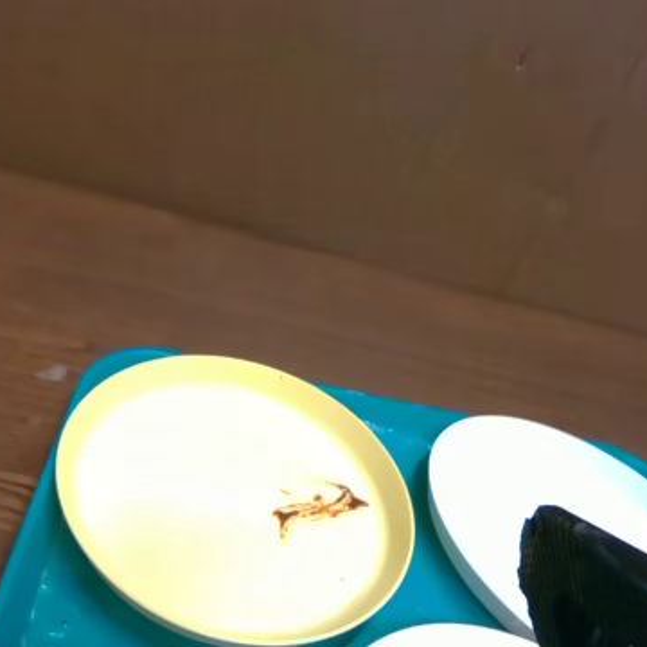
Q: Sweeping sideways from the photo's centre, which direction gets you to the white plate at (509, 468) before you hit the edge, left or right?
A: Right.
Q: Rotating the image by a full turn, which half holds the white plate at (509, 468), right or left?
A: Right.
